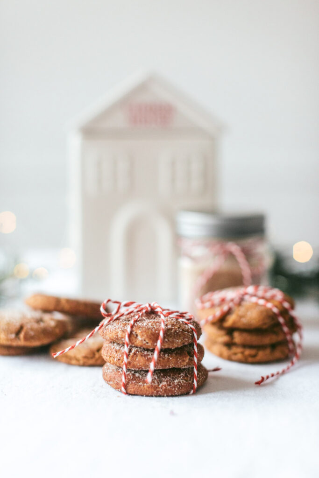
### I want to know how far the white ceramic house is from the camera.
Around 0.706 m.

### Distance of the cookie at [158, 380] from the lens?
Around 0.471 m.

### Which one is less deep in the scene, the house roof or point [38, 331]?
Point [38, 331].

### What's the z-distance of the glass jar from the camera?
Around 0.607 m.

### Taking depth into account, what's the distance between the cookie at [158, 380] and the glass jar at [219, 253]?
Around 0.164 m.

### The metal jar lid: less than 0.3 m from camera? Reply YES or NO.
NO.

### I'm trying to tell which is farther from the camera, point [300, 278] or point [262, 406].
Point [300, 278].

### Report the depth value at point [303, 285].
Around 0.716 m.

